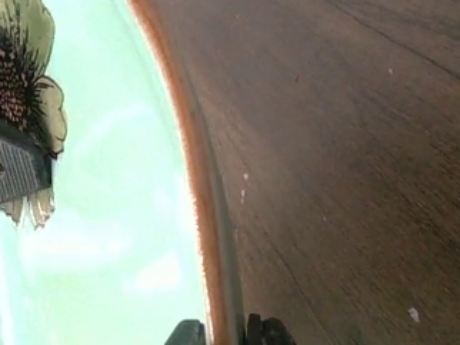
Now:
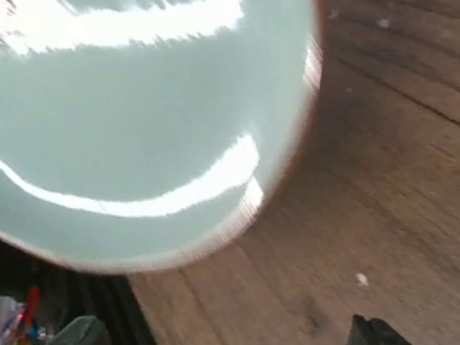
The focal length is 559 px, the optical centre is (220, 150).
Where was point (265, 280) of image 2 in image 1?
[306, 300]
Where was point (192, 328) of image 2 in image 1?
out of view
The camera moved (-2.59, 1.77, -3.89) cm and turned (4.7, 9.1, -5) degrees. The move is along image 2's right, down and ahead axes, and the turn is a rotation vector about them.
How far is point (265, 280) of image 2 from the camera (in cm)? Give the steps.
Match in image 1: (306, 300)
Lens distortion: small
Corrected for the turn = (306, 300) rotated by (-4.7, -9.1, 5) degrees = (202, 352)
Disparity in y = 352 - 280 = 72 px
Pixels from centre = 352 - 150 = 202 px
Depth = (focal length · move down - pixels from centre · move ahead) / disparity = (559 · 1.77 - 202 · (-3.89)) / 72 = (989.43 - (-785.78)) / 72 = 1775.21 / 72 = 24.7 cm
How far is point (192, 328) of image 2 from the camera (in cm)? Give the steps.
Match in image 1: out of view, so can't triangulate
Depth ≈ 28.0 cm
